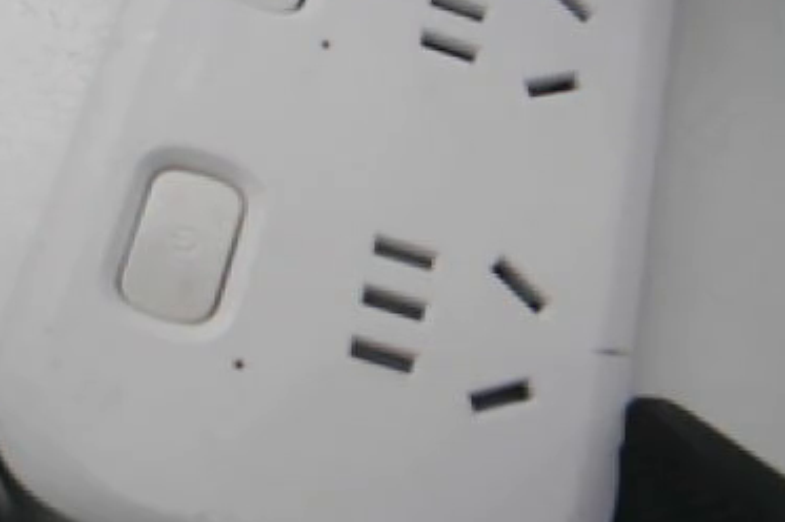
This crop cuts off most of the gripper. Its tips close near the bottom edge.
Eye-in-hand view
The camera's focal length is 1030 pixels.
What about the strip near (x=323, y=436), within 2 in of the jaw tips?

yes

